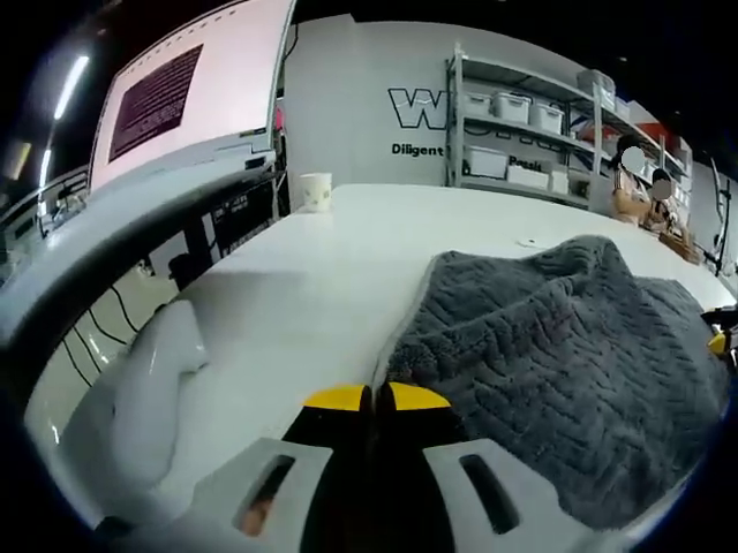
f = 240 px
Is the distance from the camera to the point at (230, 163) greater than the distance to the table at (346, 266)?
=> Nope.
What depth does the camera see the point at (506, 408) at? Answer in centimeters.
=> Approx. 10.8 centimeters.
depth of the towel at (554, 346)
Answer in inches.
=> Approx. 5.7 inches.
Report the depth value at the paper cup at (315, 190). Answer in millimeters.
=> Approx. 488 millimeters.
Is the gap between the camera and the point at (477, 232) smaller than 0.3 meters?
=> Nope.
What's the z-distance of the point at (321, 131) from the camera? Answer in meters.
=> Approx. 2.194 meters.
